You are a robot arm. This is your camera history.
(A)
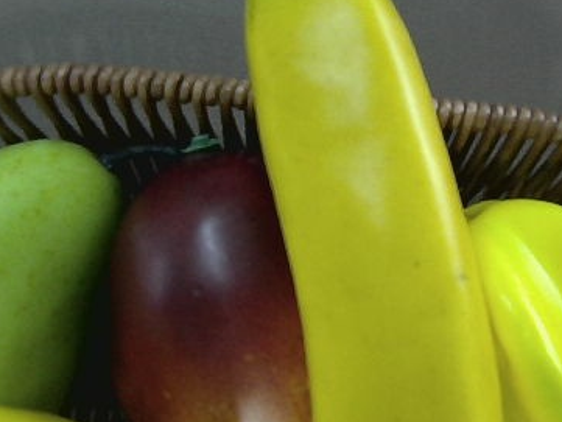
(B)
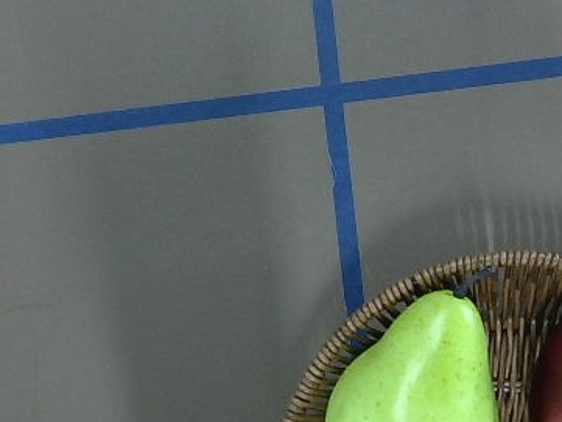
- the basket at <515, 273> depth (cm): 31.4
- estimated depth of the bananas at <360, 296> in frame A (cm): 12.8
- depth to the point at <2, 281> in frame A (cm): 16.4
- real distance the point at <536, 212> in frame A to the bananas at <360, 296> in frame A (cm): 4.8
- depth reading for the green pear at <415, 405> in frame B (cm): 28.9
